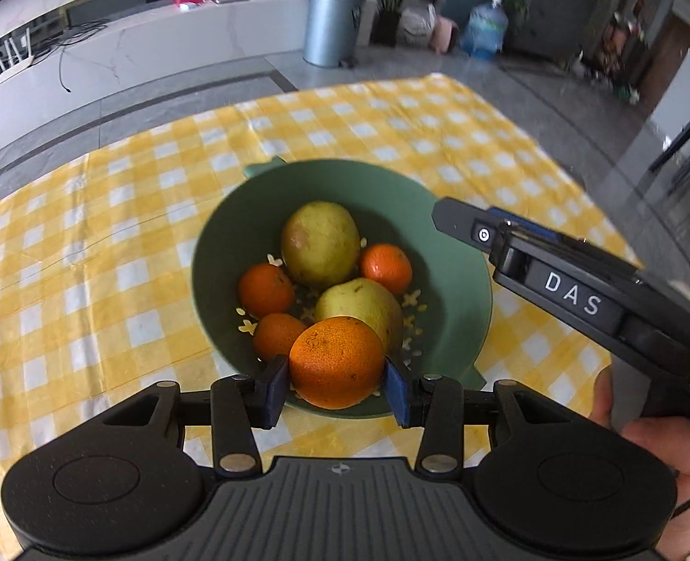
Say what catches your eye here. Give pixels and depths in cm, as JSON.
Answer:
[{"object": "green bowl", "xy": [457, 314], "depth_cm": 24.5}, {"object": "yellow checked tablecloth", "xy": [107, 231], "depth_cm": 28.6}]

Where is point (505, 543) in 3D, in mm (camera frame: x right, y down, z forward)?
(25, 41, 38)

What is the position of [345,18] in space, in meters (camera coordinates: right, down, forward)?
(0.007, -1.139, 1.175)

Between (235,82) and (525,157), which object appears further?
(235,82)

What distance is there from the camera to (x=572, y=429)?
0.206 ft

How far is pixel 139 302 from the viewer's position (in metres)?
0.26

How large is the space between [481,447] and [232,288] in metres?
0.23

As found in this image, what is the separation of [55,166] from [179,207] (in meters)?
1.07

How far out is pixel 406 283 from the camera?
27.2 cm

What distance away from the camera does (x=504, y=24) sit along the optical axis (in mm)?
1674

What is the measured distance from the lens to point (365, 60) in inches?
58.78

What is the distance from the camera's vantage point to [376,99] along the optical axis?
1.581 feet

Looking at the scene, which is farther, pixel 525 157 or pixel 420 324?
pixel 525 157

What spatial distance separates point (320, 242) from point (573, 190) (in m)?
0.46

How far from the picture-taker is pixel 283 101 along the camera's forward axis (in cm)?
44.2

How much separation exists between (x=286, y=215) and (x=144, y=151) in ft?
0.80

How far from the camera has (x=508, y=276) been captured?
0.356 ft

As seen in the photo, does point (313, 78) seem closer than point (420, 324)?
No
